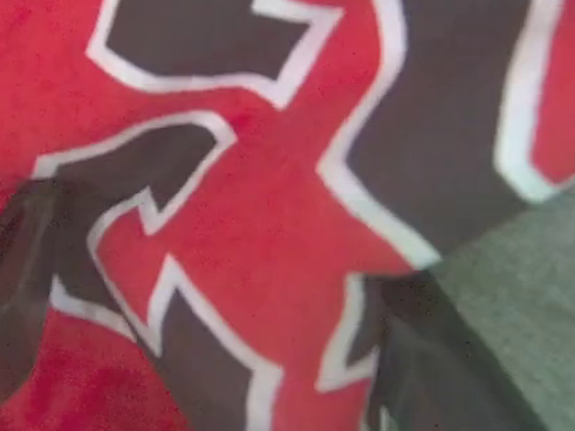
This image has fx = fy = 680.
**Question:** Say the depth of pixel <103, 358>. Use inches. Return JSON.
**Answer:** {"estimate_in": 4.0}

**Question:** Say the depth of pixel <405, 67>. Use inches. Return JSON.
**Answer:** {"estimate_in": 2.9}

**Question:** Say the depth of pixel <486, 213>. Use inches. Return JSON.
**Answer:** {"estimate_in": 2.9}

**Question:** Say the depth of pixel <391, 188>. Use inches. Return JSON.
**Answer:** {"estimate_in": 3.0}

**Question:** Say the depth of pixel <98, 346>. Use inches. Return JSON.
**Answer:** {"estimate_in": 4.0}

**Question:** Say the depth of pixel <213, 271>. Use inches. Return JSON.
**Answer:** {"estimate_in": 3.4}

